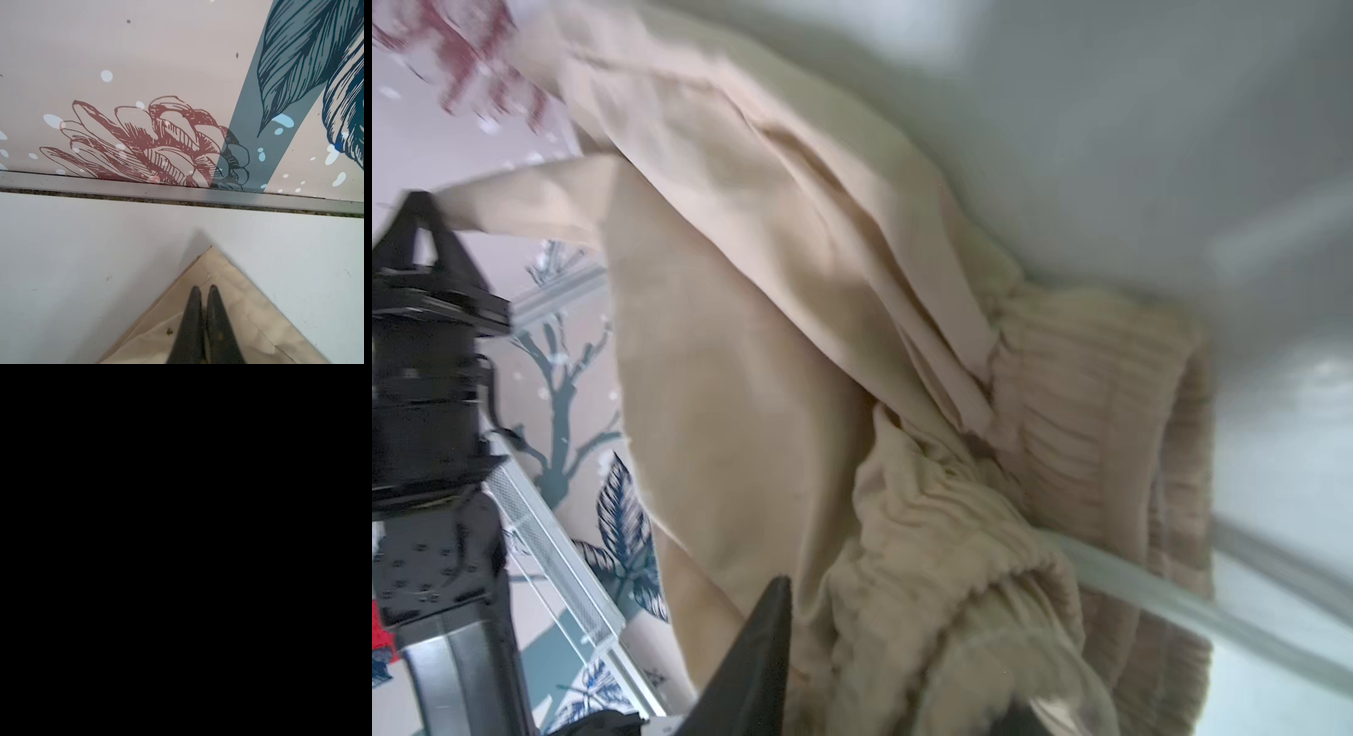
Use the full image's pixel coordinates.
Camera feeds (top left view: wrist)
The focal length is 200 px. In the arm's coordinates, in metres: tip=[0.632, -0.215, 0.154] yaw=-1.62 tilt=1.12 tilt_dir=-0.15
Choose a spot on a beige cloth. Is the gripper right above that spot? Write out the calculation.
Beige cloth: pixel (227, 284)
Going straight down, the gripper lands at: (171, 321)
Offset right in the image ~ 0.059 m
Offset up in the image ~ 0.032 m
Image right, in the arm's axes = (cos(yaw), sin(yaw)) = (cos(-1.62), sin(-1.62)) = (-0.049, -0.999)
Image up, in the arm's axes = (-sin(yaw), cos(yaw)) = (0.999, -0.049)
Move = offset right * image right + offset up * image up = 0.059 * (-0.049, -0.999) + 0.032 * (0.999, -0.049) = (0.029, -0.061) m
New position = tip + move = (0.632, -0.215) + (0.029, -0.061) = (0.661, -0.276) m
Distance to move = sqrt(0.029**2 + (-0.061)**2) = 0.068 m
Lined up (within 0.02 m)? 0.068 >= 0.02, so no
